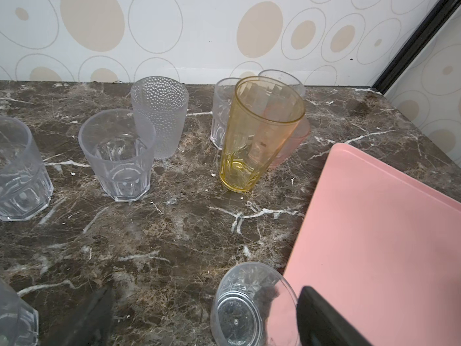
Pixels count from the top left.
Seen from the wrist camera, if a straight sideways move brings the gripper against the frosted whitish dimpled tumbler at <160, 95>, which side of the frosted whitish dimpled tumbler, left or right, gets touched? -> right
Left or right: which direction should I push the frosted whitish dimpled tumbler to widen its gap from the photo's centre line? -> left
Moving sideways at a steady speed, the salmon-pink rectangular tray at <396, 253> would exit the picture quickest by heading which way, left or right? -> right
